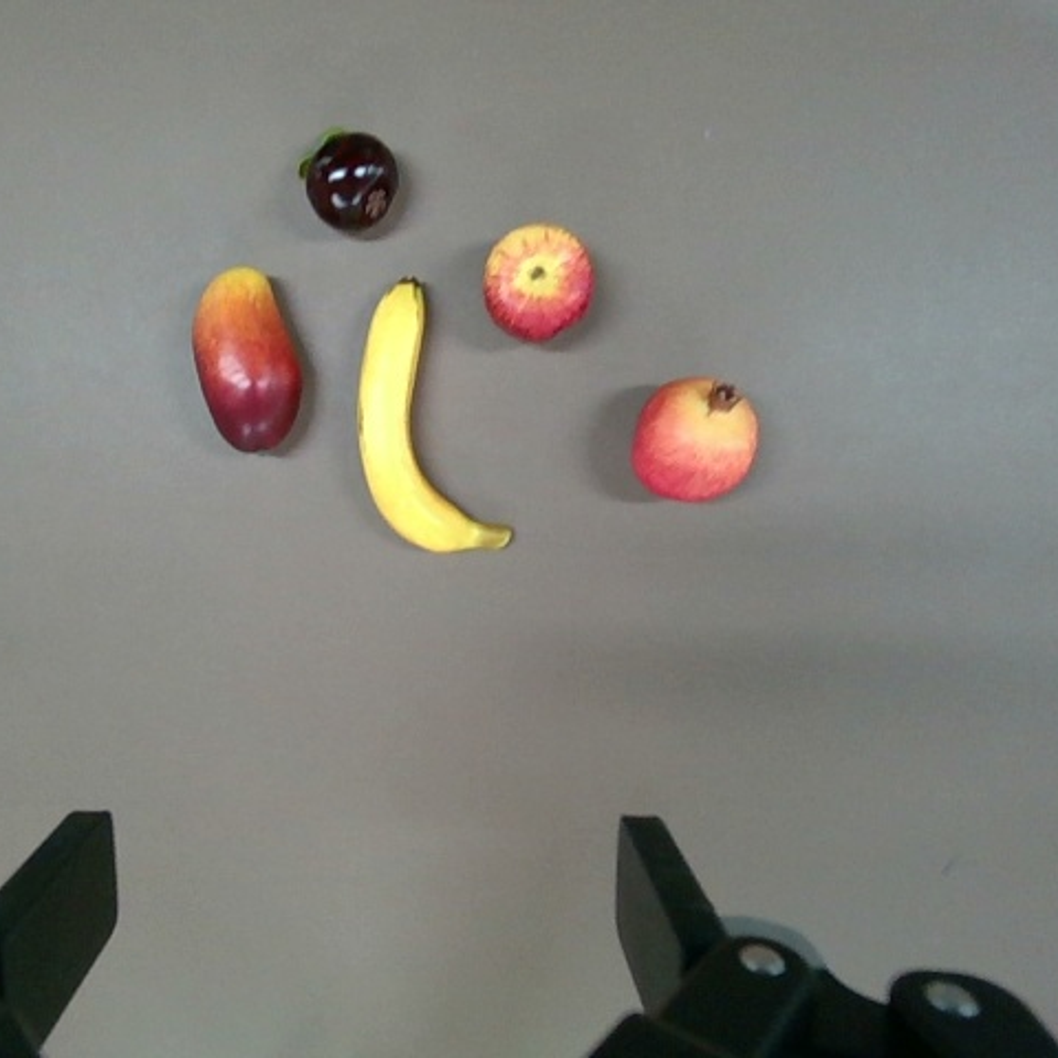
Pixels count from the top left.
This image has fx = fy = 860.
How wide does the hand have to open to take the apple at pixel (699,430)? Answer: 0.073m
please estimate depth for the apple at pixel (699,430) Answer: 0.515m
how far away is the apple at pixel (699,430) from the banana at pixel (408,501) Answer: 0.189m
